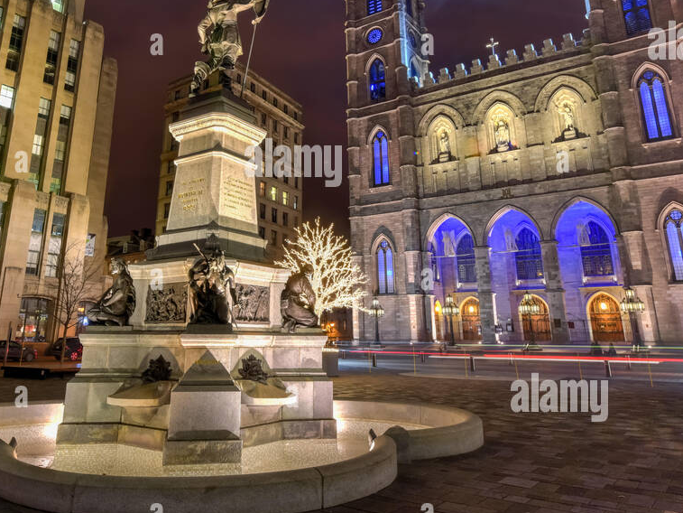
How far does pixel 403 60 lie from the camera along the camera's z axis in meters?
54.8

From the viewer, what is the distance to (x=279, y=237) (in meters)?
62.9

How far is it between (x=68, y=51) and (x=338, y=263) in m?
30.9

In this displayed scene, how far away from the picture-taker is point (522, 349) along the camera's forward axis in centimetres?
3832

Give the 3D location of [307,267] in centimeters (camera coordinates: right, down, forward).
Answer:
(-309, 81, 4176)

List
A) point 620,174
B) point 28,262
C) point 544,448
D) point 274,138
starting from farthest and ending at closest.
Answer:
1. point 274,138
2. point 620,174
3. point 28,262
4. point 544,448

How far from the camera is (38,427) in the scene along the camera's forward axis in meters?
8.15

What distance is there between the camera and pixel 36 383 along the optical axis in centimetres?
1629

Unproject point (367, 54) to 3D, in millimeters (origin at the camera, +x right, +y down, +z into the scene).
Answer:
(2959, -24123, 56789)

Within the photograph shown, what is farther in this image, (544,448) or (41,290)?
(41,290)

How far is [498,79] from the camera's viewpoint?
164ft

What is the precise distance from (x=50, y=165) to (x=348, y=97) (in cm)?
3291

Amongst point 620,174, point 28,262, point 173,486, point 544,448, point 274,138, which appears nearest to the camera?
point 173,486

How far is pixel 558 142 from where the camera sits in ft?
155

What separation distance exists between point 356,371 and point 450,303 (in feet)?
67.0

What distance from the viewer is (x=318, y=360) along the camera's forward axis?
802cm

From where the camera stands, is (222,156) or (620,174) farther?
(620,174)

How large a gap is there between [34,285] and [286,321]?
118 ft

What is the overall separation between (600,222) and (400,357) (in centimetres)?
2685

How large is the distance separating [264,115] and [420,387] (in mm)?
53038

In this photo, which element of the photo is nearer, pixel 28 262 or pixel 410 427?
pixel 410 427

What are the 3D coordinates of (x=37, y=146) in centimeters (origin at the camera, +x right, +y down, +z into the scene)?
(-2538, -911, 3779)

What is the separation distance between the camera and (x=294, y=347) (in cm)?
774
